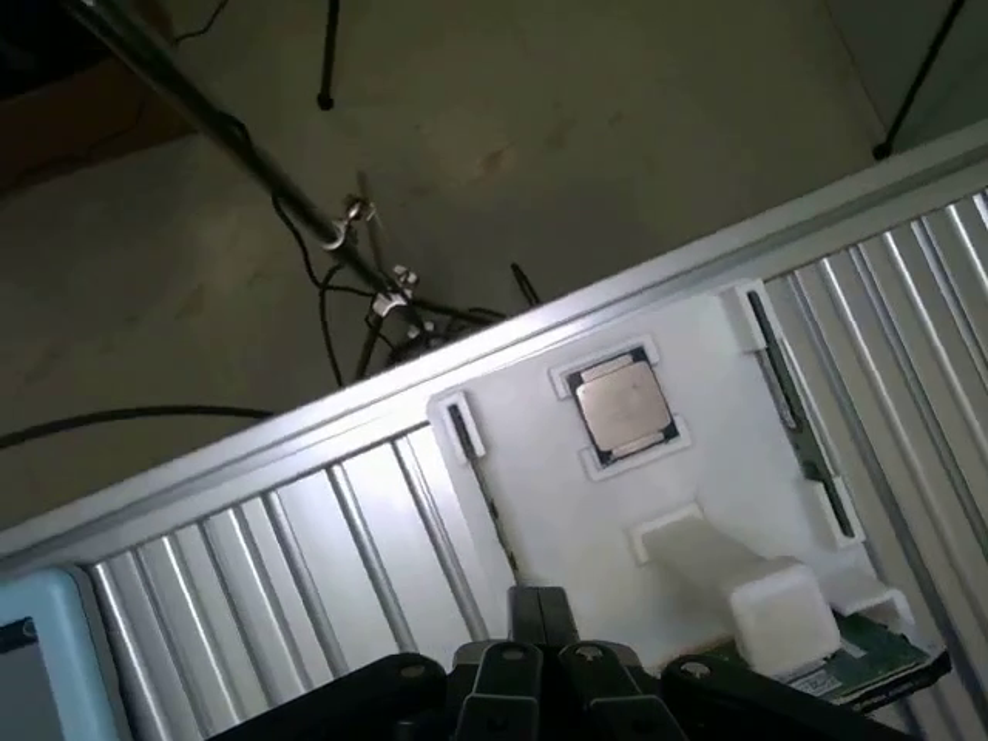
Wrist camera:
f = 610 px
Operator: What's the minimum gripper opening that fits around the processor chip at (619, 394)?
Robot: 4.4 cm
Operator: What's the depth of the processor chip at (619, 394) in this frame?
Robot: 31.8 cm
